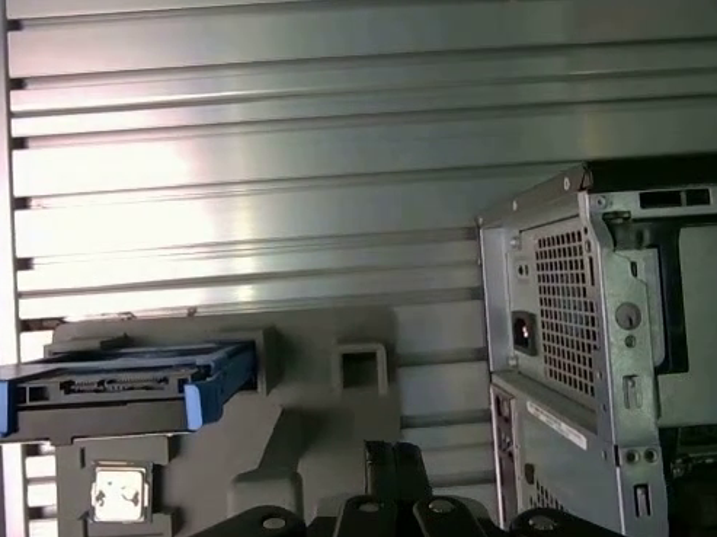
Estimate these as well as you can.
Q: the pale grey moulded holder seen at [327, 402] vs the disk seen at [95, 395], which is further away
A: The pale grey moulded holder
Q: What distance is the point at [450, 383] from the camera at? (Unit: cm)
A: About 37.6 centimeters
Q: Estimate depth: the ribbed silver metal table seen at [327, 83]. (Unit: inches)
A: About 14.8 inches
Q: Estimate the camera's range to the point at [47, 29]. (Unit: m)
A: About 0.372 meters
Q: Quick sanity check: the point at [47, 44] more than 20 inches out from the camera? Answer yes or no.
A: No
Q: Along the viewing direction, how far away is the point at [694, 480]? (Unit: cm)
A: About 35.9 centimeters
